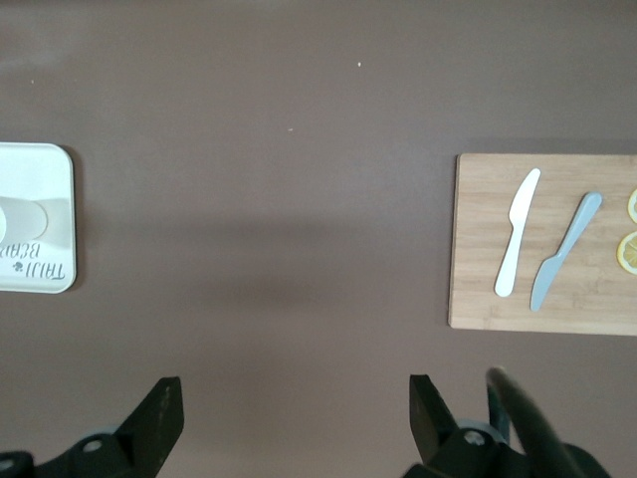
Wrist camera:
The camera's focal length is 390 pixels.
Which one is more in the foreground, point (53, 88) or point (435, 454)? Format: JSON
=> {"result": "point (435, 454)"}
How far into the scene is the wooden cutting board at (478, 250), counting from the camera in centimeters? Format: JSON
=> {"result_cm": 51.8}
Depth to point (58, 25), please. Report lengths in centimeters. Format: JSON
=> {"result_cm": 54.0}
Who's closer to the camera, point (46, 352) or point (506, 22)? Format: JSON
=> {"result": "point (506, 22)"}
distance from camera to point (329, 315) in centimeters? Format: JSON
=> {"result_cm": 55.4}
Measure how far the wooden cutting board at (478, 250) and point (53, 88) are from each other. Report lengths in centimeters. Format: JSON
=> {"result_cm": 64.3}
